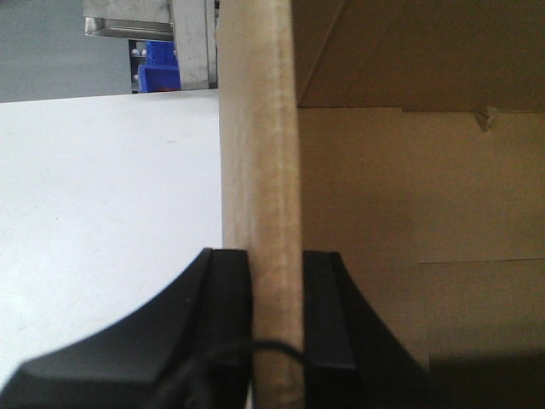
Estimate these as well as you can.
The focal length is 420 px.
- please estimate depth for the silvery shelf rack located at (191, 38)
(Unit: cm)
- I'd say 62.0 centimeters.
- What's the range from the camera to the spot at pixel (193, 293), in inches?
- Estimated at 3.4 inches.
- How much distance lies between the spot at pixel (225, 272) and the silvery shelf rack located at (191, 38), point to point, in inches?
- My estimate is 22.9 inches.
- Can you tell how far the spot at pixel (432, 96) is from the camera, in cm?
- It's 35.7 centimeters away.
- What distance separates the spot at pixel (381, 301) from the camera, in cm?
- 32.9 centimeters or so.
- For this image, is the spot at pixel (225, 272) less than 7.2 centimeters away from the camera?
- No
